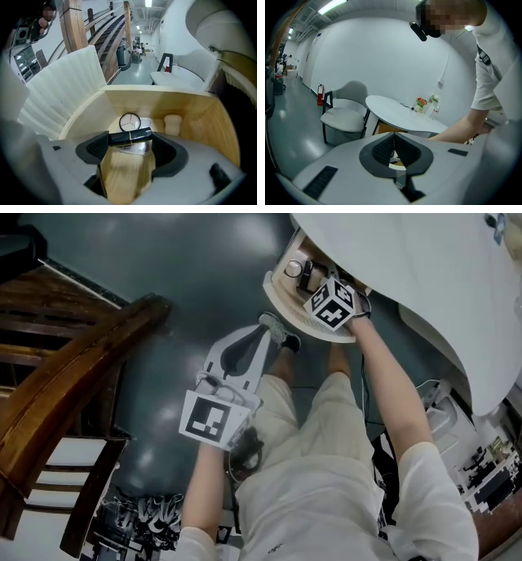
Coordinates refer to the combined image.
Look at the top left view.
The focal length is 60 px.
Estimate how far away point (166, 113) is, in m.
0.122
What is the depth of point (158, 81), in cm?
44.4
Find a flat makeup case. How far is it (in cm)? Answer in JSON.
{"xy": [141, 147], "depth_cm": 11.3}
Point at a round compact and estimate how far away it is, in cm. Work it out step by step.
Pixel: (129, 122)
Endpoints: (119, 123), (140, 119)
Size in the image = √((140 - 119)² + (123 - 119)²) = 21 px
Physical size ≈ 4.7 cm
Depth = focal length × physical size / size in the image = 60 × 4.7 / 21 = 13.4 cm
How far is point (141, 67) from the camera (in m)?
1.896
